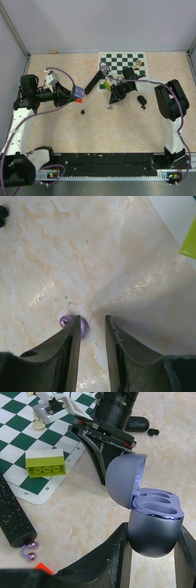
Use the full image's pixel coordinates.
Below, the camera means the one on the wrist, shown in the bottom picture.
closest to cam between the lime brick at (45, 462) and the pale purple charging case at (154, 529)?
pale purple charging case
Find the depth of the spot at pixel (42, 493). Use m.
0.441
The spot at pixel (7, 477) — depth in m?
0.457
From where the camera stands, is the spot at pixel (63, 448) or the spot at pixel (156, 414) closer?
spot at pixel (63, 448)
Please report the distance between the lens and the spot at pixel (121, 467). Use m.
0.133
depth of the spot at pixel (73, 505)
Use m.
0.430
